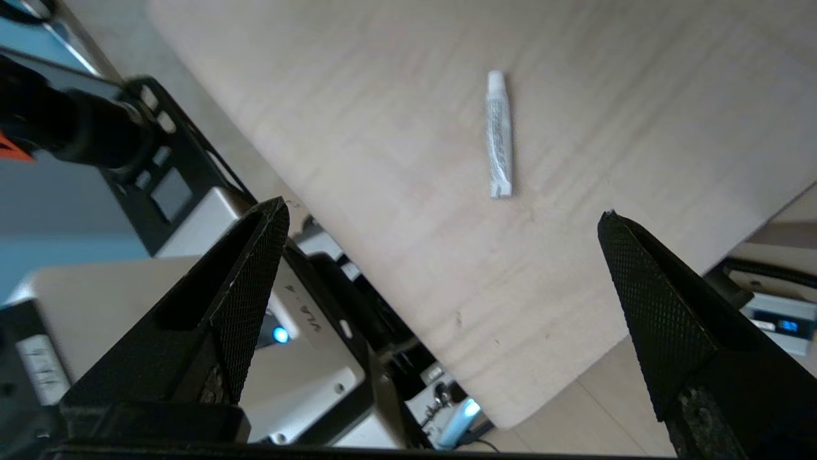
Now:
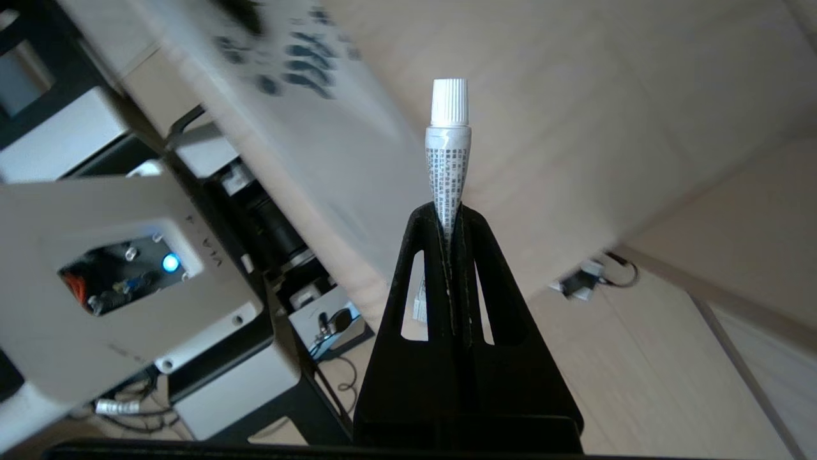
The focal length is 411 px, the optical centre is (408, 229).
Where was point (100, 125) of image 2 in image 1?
[224, 215]
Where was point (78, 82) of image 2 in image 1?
[208, 186]
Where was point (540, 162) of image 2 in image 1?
[614, 140]
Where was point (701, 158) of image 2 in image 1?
out of view
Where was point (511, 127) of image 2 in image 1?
[568, 109]
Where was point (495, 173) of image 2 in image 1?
[560, 166]
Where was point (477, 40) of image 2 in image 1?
[509, 30]
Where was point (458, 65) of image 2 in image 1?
[493, 62]
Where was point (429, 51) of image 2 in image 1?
[460, 58]
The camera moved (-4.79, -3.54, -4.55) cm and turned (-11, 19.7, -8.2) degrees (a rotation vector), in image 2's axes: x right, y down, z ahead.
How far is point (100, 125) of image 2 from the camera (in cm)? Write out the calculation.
Match in image 1: (224, 215)
Lens distortion: small
Corrected for the turn = (224, 215) rotated by (11, -19.7, 8.2) degrees = (14, 72)
Shift in x = 14 - 100 = -86 px
Pixels from centre = 14 - 408 = -394 px
Depth = (focal length * move right - pixels from centre * move ahead) / shift = (411 * (-4.79) - (-394) * (-4.55)) / (-86) = (-1968.69 - 1792.7) / (-86) = -3761.39 / (-86) = 43.7 cm
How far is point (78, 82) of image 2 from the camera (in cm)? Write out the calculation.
Match in image 1: (208, 186)
Lens distortion: small
Corrected for the turn = (208, 186) rotated by (11, -19.7, 8.2) degrees = (-13, 26)
Shift in x = -13 - 78 = -91 px
Pixels from centre = -13 - 408 = -421 px
Depth = (focal length * move right - pixels from centre * move ahead) / shift = (411 * (-4.79) - (-421) * (-4.55)) / (-91) = (-1968.69 - 1915.55) / (-91) = -3884.24 / (-91) = 42.7 cm
